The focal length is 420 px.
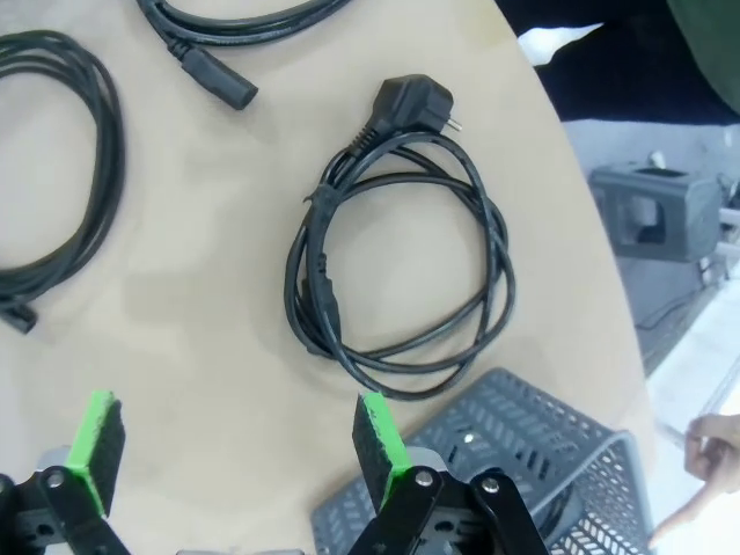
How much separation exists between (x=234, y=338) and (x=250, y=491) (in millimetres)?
131

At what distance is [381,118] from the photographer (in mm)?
233

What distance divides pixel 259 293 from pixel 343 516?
170 millimetres

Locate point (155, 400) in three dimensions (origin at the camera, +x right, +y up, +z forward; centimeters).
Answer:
(-17.2, -9.8, 30.0)

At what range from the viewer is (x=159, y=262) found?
280 millimetres

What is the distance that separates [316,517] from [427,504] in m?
0.259

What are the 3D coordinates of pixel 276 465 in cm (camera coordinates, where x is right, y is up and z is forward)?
(-7.1, -14.1, 29.2)

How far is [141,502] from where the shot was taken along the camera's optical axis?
0.324 m

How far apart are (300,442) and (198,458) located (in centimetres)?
9.5

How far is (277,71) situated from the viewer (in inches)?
9.77

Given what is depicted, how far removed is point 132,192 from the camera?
0.903 feet

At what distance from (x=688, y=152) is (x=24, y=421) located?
2.028 m

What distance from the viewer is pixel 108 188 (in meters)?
0.265

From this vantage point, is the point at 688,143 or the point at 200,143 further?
the point at 688,143

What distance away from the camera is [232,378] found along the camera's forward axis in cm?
28.5

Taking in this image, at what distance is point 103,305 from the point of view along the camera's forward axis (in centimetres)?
29.4

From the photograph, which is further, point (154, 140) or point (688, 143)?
point (688, 143)

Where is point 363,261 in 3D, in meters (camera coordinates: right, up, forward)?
(-0.004, 0.010, 0.261)

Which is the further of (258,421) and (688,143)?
(688,143)

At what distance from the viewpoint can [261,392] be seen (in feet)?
0.929

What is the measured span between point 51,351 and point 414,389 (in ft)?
1.057
